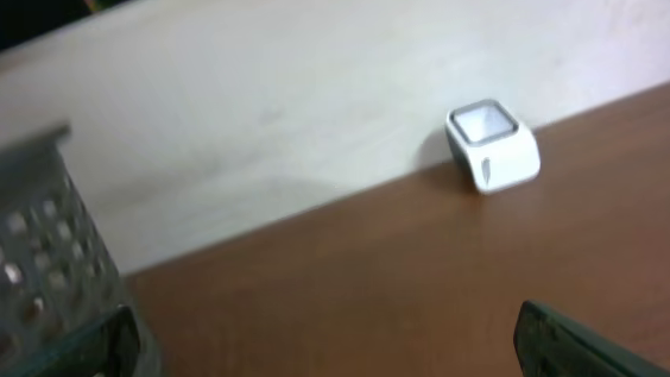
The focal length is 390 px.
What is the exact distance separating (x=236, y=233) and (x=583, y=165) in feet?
1.76

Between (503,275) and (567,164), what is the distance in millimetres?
229

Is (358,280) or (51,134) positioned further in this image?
(358,280)

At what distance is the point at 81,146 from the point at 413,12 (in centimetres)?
54.2

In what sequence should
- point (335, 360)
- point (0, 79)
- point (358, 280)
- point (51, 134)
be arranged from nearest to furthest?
point (51, 134)
point (335, 360)
point (358, 280)
point (0, 79)

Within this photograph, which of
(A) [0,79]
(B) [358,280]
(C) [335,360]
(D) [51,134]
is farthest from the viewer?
(A) [0,79]

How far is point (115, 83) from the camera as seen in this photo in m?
0.56

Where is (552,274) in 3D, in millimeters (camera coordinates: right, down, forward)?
(212, 83, 376)

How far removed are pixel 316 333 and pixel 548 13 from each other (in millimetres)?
555

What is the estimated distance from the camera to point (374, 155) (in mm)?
638

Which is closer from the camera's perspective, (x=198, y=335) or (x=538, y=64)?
(x=198, y=335)

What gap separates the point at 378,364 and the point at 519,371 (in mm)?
118

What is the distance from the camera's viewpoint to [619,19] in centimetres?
58.3

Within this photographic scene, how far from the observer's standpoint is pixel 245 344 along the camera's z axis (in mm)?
430

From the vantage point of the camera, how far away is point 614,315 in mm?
318

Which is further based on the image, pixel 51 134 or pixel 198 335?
pixel 198 335

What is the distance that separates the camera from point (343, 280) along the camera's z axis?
1.549 ft

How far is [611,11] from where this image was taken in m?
0.58

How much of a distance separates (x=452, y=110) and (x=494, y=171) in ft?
0.49

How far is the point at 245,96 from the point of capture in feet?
1.90

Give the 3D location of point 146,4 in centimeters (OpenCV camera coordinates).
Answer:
(-25.8, -25.2, 51.9)

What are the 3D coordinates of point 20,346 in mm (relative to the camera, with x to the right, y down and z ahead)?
(-345, 173, 414)

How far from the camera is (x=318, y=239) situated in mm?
573
